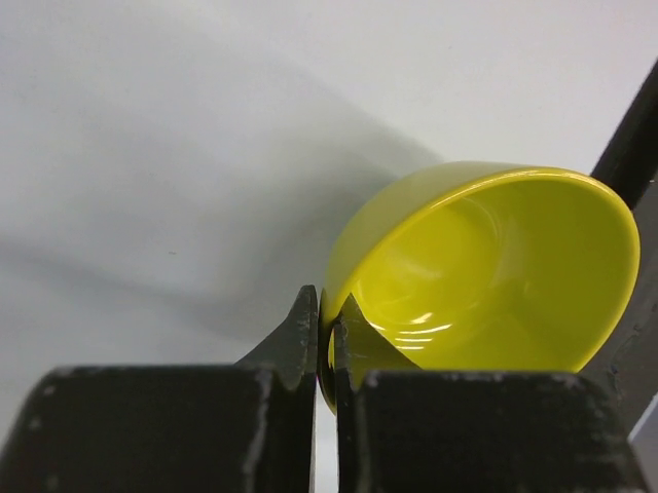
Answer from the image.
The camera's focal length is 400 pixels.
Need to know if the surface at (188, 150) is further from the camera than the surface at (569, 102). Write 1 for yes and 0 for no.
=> 0
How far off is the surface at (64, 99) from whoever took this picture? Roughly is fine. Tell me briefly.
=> Its depth is about 5 in.
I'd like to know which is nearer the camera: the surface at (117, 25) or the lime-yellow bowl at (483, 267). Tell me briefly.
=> The surface at (117, 25) is closer.
